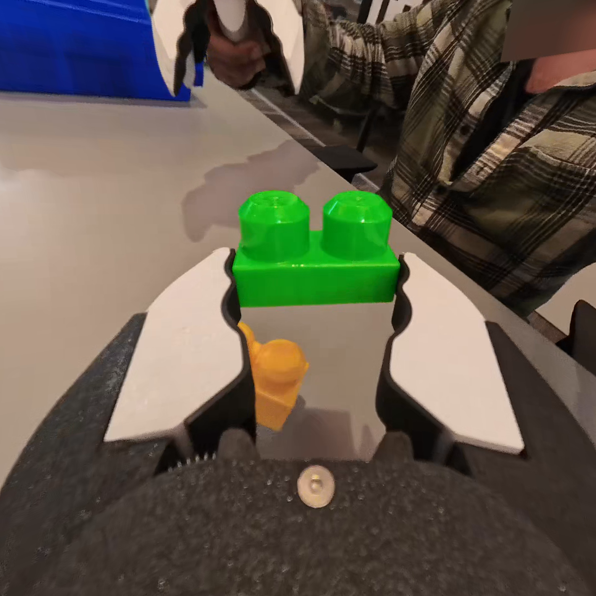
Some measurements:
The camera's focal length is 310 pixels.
[request] Depth estimate for the grey table @ (72,225), please. Roughly is fine.
[reply] 28cm
[request] Which is closer to the camera if you compare the point at (427,444) and the blue bin @ (44,39)?
[reply] the point at (427,444)
[request] Quick one: the point at (278,289) nearer the lens than the point at (461,174)? Reply YES or NO.
[reply] YES
